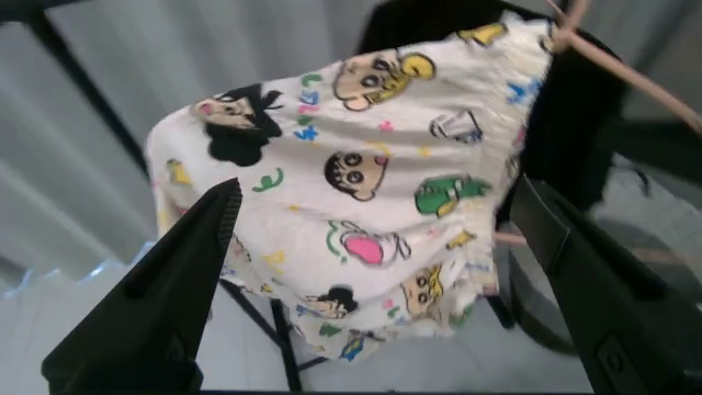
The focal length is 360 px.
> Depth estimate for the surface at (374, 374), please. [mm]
The camera is 1110 mm from the surface at (374, 374).
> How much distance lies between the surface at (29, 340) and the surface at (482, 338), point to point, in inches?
I get 62.9 in.
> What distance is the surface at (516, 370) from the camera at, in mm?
About 1070 mm from the camera.
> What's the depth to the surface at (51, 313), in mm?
I'd estimate 1339 mm.
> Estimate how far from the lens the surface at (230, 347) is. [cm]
The camera is 120.7 cm from the surface at (230, 347).
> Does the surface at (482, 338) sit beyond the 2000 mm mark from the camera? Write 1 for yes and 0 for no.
0
